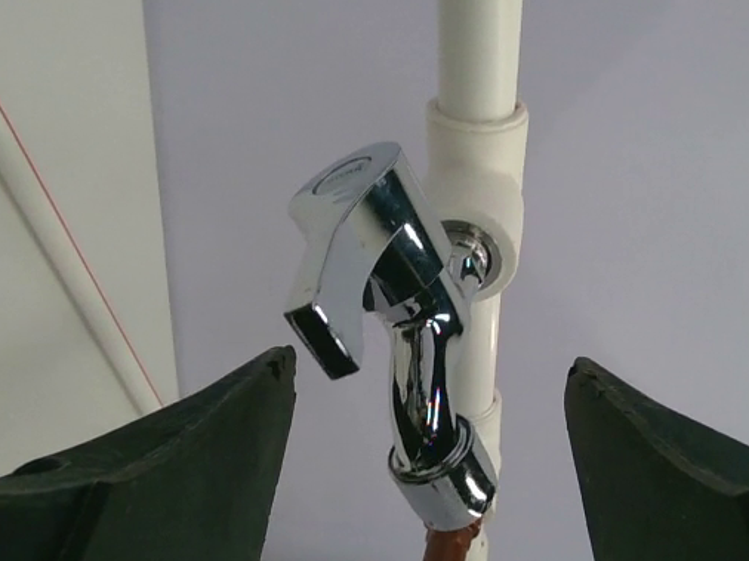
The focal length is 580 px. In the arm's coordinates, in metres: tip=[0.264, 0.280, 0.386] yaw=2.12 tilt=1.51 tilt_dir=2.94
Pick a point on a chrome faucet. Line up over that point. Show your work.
Chrome faucet: pixel (382, 255)
Spot straight below the gripper: (424, 353)
Offset right in the picture ≈ -0.019 m
Offset up in the picture ≈ 0.026 m
Picture right, in the arm's axes = (cos(yaw), sin(yaw)) = (cos(2.12), sin(2.12)) = (-0.522, 0.853)
Picture up, in the arm's axes = (-sin(yaw), cos(yaw)) = (-0.853, -0.522)
Move = offset right × picture right + offset up × picture up = -0.019 × (-0.522, 0.853) + 0.026 × (-0.853, -0.522) = (-0.012, -0.030) m
New position = tip + move = (0.264, 0.280) + (-0.012, -0.030) = (0.252, 0.250) m
Distance to move = √((-0.012)² + (-0.030)²) = 0.032 m
Already lined up (within 0.02 m)? 0.032 ≥ 0.02, so no
